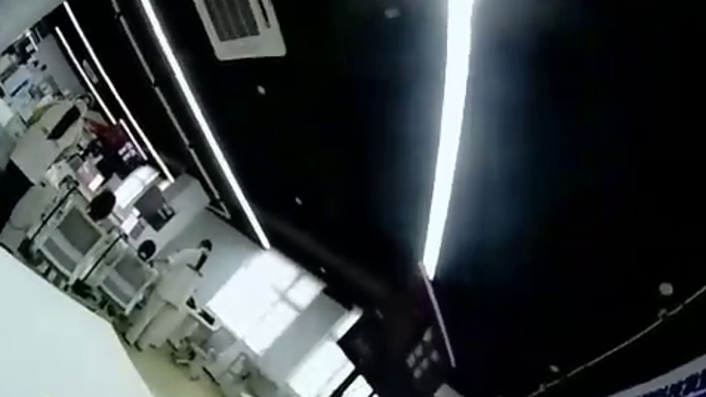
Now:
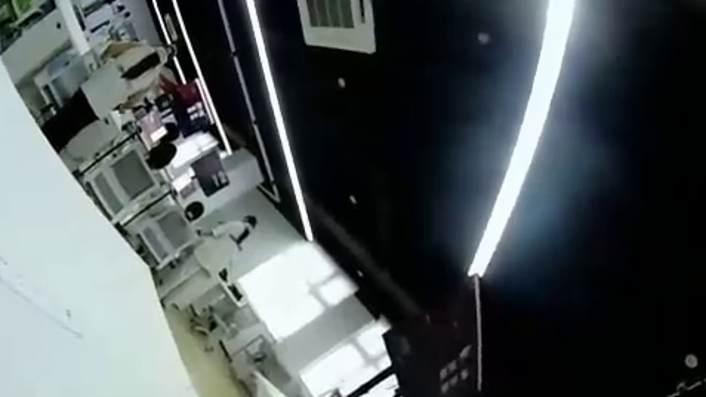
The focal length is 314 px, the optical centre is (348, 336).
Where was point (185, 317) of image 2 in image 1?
[165, 353]
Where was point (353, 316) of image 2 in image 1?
[326, 312]
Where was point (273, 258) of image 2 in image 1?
[236, 273]
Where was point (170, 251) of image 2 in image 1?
[133, 294]
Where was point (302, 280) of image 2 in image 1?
[270, 289]
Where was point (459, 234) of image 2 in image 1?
[407, 213]
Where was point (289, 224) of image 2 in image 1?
[244, 237]
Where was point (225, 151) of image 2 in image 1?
[167, 180]
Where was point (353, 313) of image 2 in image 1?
[326, 309]
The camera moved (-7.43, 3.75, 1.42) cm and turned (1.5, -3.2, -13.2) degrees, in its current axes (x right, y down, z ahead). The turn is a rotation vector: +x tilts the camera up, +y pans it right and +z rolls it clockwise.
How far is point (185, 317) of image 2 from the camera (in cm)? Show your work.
In image 1: (165, 353)
Lens distortion: too large to triangulate
Estimated depth ≈ 410.4 cm
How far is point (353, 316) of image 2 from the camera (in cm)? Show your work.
In image 1: (326, 312)
Lens distortion: small
Without the rotation = (326, 312) rotated by (-1.5, 3.2, 13.2) degrees = (349, 318)
Parallax in x = 349 - 353 = -4 px, too small to triangulate
Estimated depth ≈ 542.0 cm
